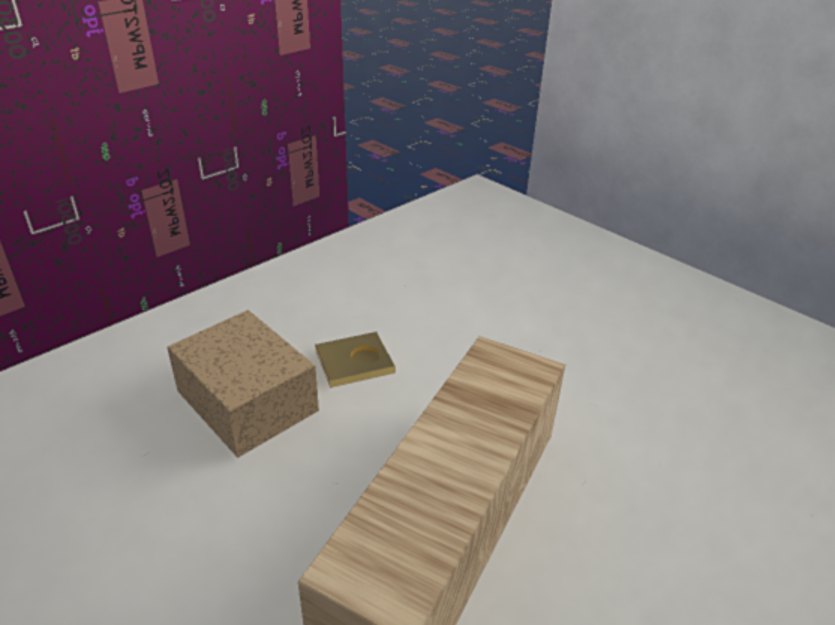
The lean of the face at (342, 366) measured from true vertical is 89 deg.
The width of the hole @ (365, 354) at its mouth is 27 mm.
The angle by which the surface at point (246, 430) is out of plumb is 0 deg.
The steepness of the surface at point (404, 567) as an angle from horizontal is 0 deg.
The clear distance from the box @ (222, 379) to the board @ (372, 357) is 25 mm.
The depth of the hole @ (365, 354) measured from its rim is 5 mm.
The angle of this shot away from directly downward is 54 deg.
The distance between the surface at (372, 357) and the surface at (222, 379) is 150 mm.
